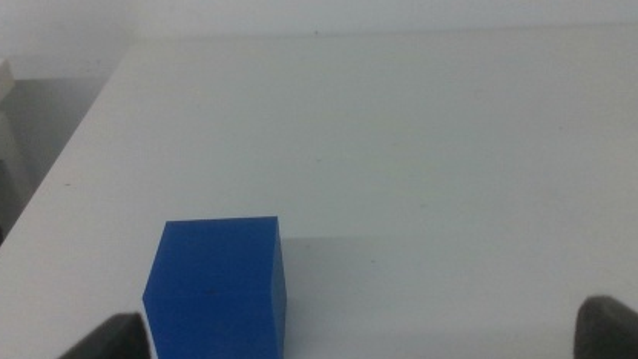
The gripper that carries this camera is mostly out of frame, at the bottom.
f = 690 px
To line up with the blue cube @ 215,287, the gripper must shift left.
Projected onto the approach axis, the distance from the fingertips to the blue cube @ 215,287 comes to 137 mm.
